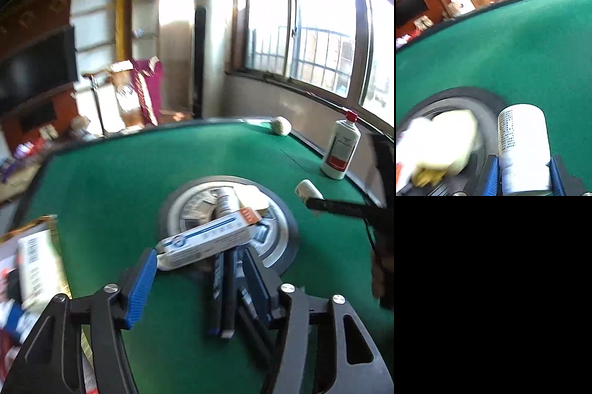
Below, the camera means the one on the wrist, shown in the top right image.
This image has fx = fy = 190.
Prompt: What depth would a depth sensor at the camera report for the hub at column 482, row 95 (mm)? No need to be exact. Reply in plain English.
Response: 233mm, roughly.

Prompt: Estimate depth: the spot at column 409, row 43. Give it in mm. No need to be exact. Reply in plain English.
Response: 552mm or so.

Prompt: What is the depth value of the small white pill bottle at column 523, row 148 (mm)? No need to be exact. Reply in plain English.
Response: About 104mm from the camera.

